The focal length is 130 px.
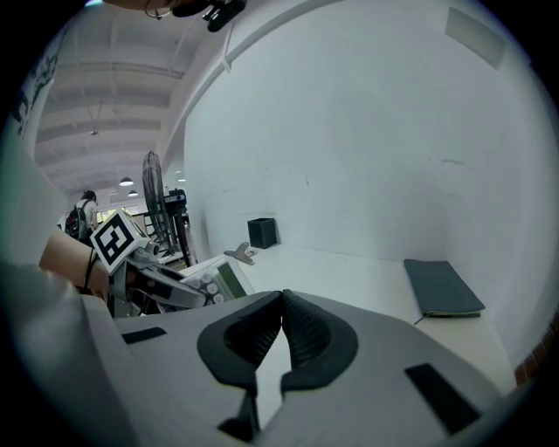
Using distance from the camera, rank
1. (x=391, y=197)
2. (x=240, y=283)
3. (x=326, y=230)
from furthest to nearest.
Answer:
1. (x=326, y=230)
2. (x=391, y=197)
3. (x=240, y=283)

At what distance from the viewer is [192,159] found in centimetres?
120.9

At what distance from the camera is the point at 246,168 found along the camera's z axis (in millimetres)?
696

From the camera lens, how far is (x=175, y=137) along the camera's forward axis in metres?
1.678

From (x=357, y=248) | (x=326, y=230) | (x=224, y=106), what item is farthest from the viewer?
(x=224, y=106)

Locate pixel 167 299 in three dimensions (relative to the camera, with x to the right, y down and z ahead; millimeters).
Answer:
(-152, 103, 129)

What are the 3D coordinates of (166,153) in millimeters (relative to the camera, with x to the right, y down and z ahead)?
(-2486, -1521, 2135)

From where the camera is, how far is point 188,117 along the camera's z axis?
125.7 centimetres

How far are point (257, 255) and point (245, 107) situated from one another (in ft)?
2.742

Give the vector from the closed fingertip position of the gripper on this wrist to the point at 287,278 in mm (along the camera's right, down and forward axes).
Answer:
(26, 102, 243)

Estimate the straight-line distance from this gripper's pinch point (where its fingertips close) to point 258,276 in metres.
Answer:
0.293

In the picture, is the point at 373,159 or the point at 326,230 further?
the point at 326,230

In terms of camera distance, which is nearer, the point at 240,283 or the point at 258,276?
the point at 240,283

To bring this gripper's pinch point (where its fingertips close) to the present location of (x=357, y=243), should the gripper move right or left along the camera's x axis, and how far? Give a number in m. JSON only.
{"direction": "right", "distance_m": 0.276}

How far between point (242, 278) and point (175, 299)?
0.109 meters

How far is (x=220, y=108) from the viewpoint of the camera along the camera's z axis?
0.785 m

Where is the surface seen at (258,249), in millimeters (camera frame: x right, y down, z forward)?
(-99, 119, 588)

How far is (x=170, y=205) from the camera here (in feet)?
2.957

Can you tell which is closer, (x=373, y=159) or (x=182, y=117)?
(x=373, y=159)

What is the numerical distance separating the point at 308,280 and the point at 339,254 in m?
0.195

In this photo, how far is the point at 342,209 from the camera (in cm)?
43.7

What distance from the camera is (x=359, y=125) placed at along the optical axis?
1.128 feet

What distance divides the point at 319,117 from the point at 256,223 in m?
0.505

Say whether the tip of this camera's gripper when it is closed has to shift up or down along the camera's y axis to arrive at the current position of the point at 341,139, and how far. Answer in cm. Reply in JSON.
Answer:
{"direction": "up", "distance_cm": 34.5}

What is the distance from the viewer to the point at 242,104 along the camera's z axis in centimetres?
64.0

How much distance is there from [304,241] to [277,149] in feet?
1.402

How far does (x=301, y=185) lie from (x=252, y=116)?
19.98 inches
